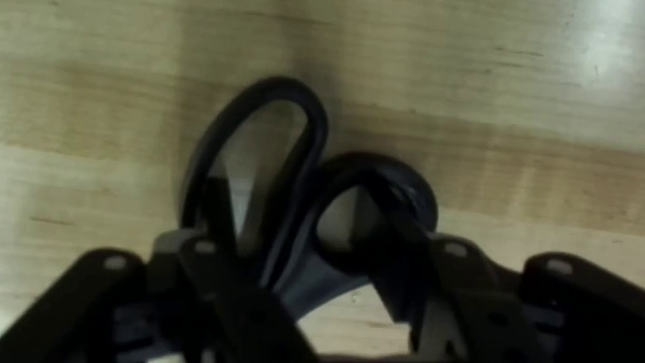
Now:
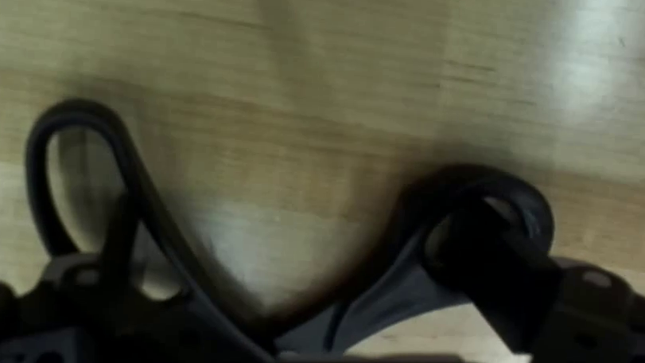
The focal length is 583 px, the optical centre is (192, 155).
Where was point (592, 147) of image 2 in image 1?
[634, 125]
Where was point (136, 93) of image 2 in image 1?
[204, 88]
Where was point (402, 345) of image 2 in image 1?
hidden
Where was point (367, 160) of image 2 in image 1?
[420, 143]
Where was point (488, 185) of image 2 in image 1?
moved
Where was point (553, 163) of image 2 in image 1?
[598, 141]
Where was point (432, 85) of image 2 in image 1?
[481, 71]
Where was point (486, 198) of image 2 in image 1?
moved
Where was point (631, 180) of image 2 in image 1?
out of view
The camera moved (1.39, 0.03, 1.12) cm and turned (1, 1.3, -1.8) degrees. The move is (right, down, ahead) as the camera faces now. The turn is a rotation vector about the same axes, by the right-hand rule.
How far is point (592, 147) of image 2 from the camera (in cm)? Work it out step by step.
In image 1: (634, 125)
Lens distortion: small
Without the rotation = (634, 125) rotated by (-1, -1.3, 1.8) degrees = (614, 149)
Shift in x = 614 - 592 = 22 px
Pixels from centre = 614 - 192 = 422 px
Depth = (focal length * move right - pixels from centre * move ahead) / shift = (583 * 1.39 - 422 * 1.12) / 22 = (810.37 - 472.64) / 22 = 337.73 / 22 = 15.4 cm
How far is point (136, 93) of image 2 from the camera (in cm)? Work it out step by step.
In image 1: (204, 88)
Lens distortion: small
Without the rotation = (204, 88) rotated by (-1, -1.3, 1.8) degrees = (193, 99)
Shift in x = 193 - 136 = 57 px
Pixels from centre = 193 - 192 = 1 px
Depth = (focal length * move right - pixels from centre * move ahead) / shift = (583 * 1.39 - 1 * 1.12) / 57 = (810.37 - 1.12) / 57 = 809.25 / 57 = 14.2 cm
